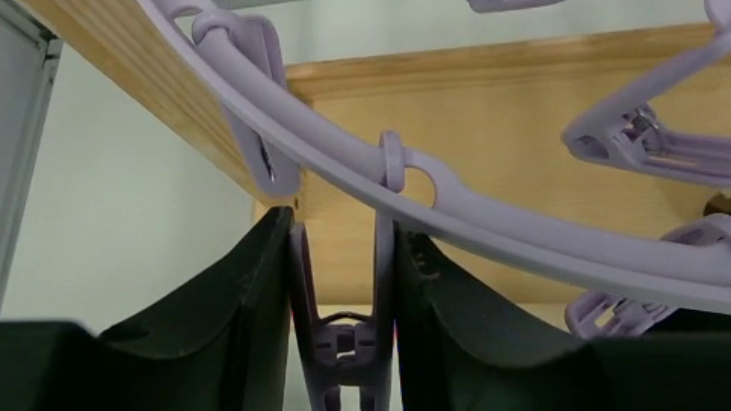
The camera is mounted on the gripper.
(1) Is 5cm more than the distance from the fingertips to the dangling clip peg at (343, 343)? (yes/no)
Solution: yes
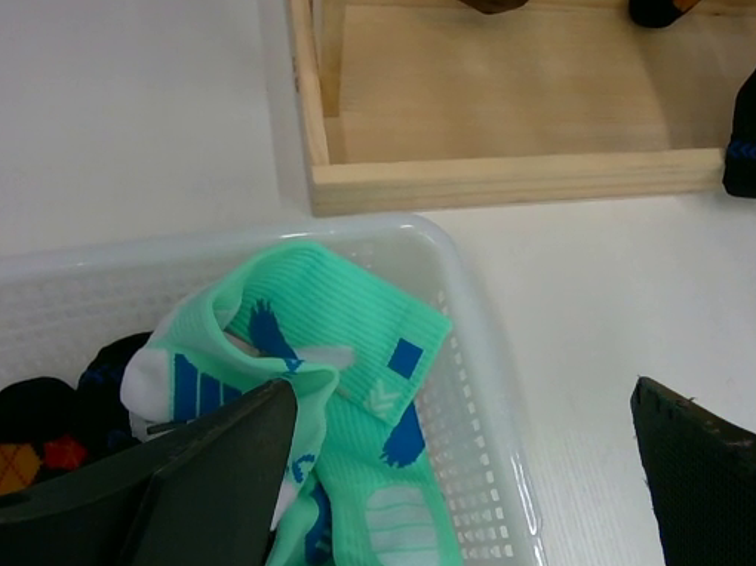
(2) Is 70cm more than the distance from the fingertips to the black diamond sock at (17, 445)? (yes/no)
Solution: yes
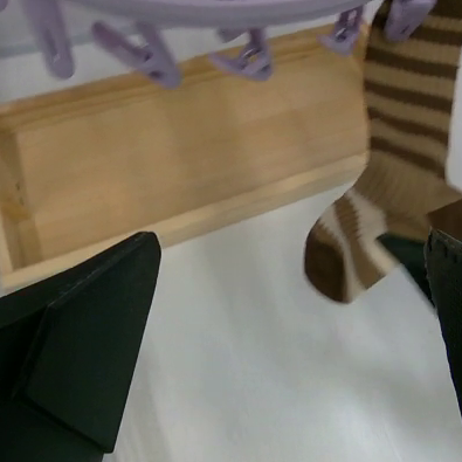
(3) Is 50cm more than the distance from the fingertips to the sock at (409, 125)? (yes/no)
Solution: yes
